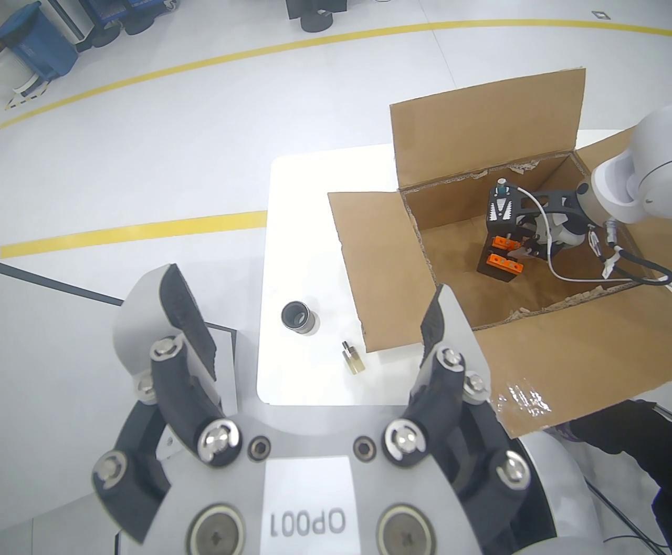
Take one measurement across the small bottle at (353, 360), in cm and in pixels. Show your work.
Real span ≈ 6.3 cm
Opposite edges: (344, 341), (359, 372)
Span in the image = √((359 - 344)² + (372 - 341)²) = 34 px
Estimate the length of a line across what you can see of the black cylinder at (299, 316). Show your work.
Real span ≈ 4.9 cm
Opposite edges: (288, 328), (308, 308)
Span in the image = √((308 - 288)² + (328 - 308)²) = 28 px
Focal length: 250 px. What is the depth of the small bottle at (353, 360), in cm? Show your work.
Depth = focal length · real span / span in the image = 250 · 6.3 / 34 = 46.3 cm
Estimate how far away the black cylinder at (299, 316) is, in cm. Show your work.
Depth = focal length · real span / span in the image = 250 · 4.9 / 28 = 43.8 cm
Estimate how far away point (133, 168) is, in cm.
155.5
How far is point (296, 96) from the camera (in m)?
1.61
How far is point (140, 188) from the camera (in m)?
1.49
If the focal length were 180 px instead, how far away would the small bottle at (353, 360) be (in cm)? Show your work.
Depth = focal length · real span / span in the image = 180 · 6.3 / 34 = 33.4 cm
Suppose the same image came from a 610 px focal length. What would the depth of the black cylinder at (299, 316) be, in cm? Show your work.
Depth = focal length · real span / span in the image = 610 · 4.9 / 28 = 106.8 cm
